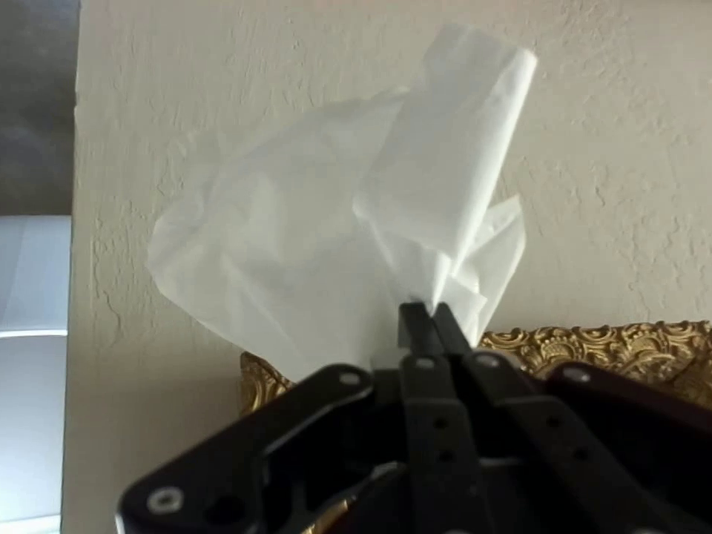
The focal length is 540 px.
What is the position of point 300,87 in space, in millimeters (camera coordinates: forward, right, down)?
(424, -44, -140)

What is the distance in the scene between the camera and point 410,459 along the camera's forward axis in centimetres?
8.9

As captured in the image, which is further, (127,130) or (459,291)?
(127,130)

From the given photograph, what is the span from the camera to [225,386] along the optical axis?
32.1cm

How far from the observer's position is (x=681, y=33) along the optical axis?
540mm

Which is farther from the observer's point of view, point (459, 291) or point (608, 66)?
point (608, 66)

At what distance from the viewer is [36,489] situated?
1.571m

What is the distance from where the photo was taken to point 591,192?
432mm

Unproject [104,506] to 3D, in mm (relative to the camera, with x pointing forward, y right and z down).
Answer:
(282, -134, 127)

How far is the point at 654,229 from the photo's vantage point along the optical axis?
0.428 m

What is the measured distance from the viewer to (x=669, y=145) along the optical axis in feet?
1.552

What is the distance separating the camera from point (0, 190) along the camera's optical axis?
1829 millimetres

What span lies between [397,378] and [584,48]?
0.475 meters

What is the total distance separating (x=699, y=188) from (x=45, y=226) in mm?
1370

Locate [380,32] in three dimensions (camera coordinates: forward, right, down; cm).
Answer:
(46.3, 2.0, -19.9)

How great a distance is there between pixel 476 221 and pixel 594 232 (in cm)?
28.6

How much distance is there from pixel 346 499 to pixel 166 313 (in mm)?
249

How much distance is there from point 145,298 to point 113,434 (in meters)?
0.084

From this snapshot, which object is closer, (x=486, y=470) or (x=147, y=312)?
(x=486, y=470)

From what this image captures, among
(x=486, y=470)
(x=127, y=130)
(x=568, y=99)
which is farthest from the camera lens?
(x=568, y=99)

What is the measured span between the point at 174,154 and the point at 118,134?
4.2 centimetres

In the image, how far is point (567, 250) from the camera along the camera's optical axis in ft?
1.322

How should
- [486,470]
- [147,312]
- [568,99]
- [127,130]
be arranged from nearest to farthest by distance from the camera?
1. [486,470]
2. [147,312]
3. [127,130]
4. [568,99]
